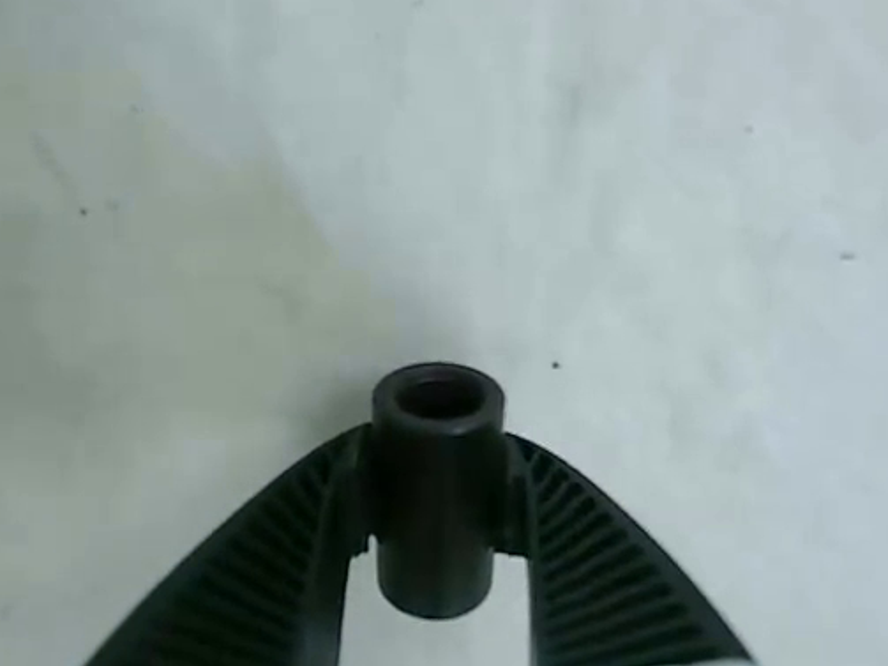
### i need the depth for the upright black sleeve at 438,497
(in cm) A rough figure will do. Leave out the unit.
12

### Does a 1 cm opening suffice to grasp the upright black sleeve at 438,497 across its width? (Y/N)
N

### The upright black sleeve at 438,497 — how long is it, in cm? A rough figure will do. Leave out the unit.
4

